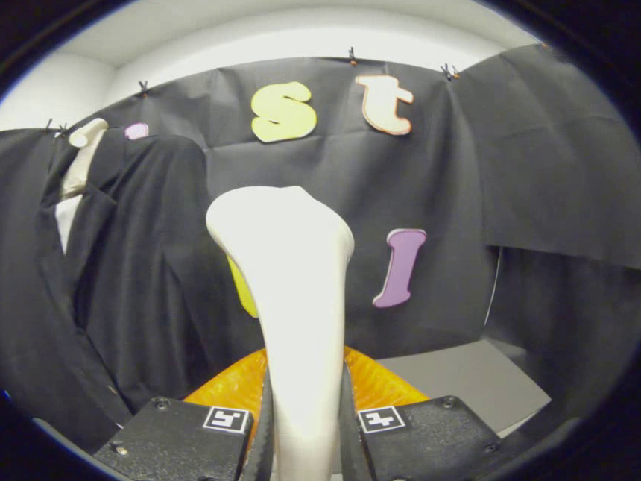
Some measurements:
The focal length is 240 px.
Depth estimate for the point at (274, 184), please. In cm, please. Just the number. 66.6
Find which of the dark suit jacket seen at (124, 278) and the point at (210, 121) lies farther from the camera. point at (210, 121)
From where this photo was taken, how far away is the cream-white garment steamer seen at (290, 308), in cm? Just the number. 11.4
